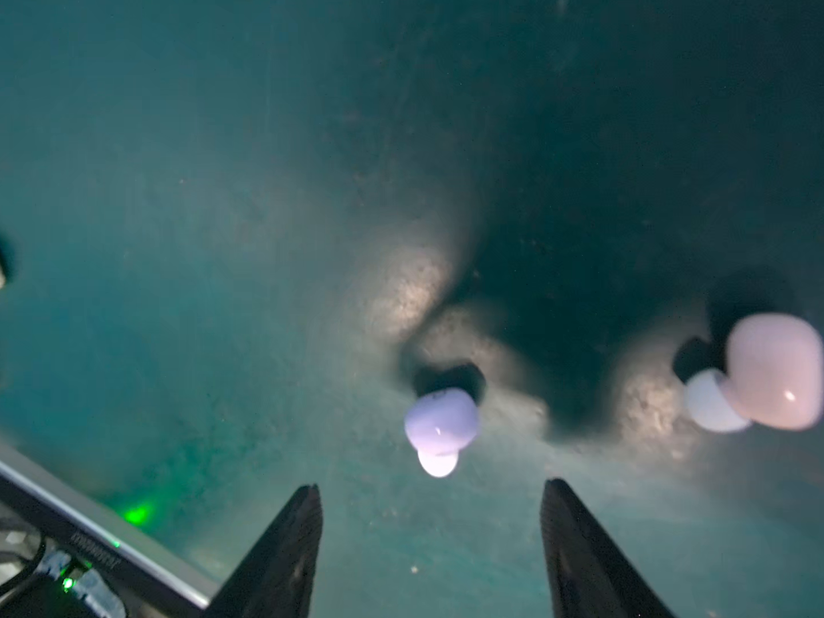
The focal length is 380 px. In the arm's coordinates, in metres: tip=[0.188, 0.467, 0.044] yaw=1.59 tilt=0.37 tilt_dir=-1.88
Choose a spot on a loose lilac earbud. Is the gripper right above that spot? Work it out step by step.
Loose lilac earbud: at (440, 423)
Spot straight below the gripper: (433, 458)
Offset right in the picture ~ 0.001 m
Offset up in the picture ~ 0.010 m
Picture right, in the arm's axes = (cos(yaw), sin(yaw)) = (cos(1.59), sin(1.59)) = (-0.019, 1.000)
Picture up, in the arm's axes = (-sin(yaw), cos(yaw)) = (-1.000, -0.019)
Move = offset right * picture right + offset up * picture up = 0.001 * (-0.019, 1.000) + 0.010 * (-1.000, -0.019) = (-0.010, 0.001) m
New position = tip + move = (0.188, 0.467) + (-0.010, 0.001) = (0.178, 0.468) m
Distance to move = sqrt((-0.010)**2 + 0.001**2) = 0.010 m
Lined up (within 0.02 m)? 0.010 < 0.02, so yes
